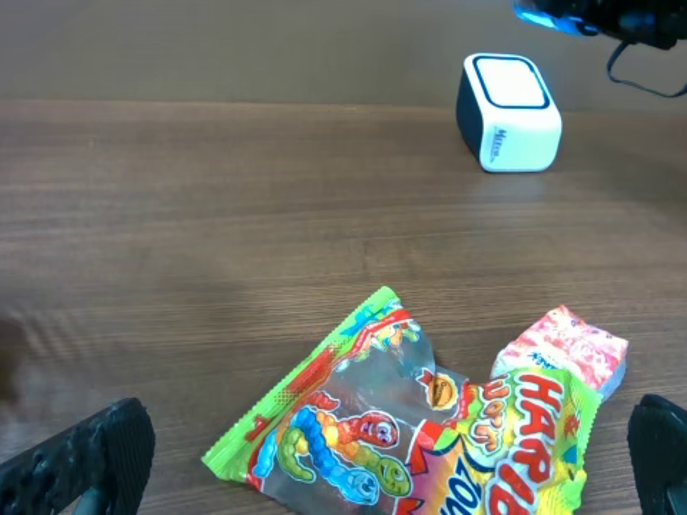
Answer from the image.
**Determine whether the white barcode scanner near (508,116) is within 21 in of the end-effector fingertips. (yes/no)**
yes

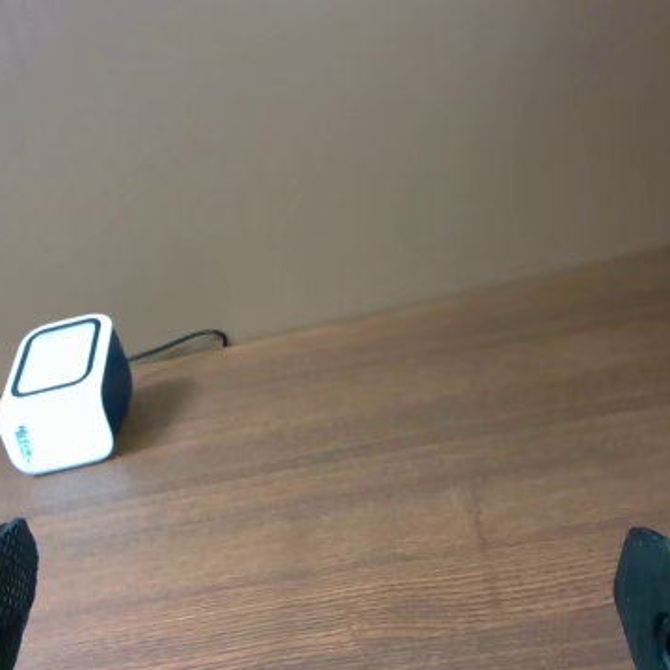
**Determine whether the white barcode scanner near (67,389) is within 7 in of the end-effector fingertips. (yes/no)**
no

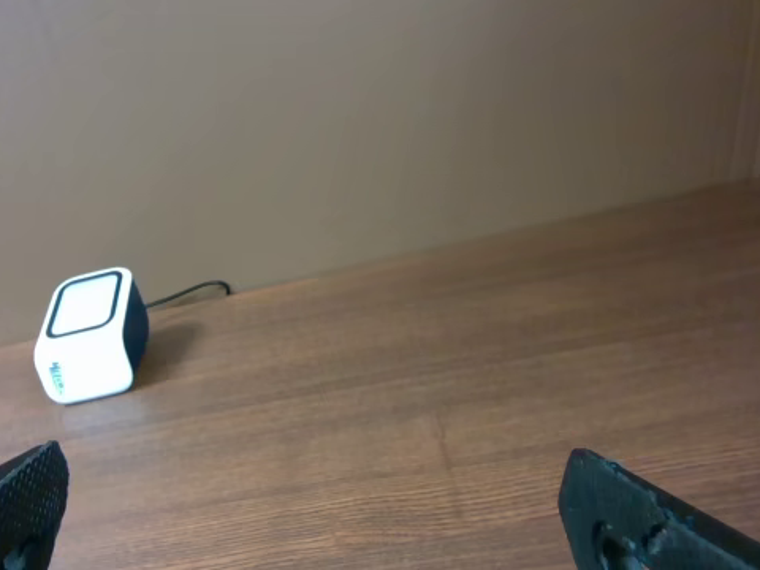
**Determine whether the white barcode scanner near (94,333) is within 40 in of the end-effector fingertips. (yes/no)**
yes

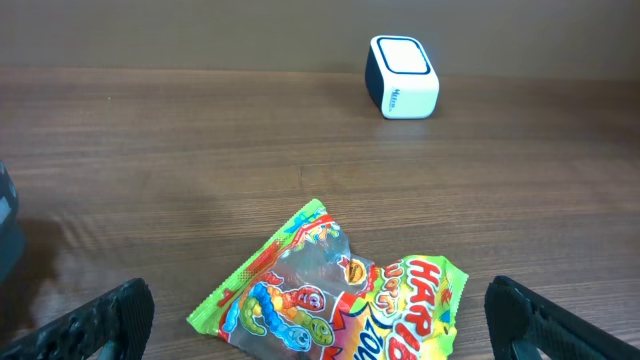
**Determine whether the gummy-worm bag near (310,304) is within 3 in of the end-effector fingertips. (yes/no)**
no

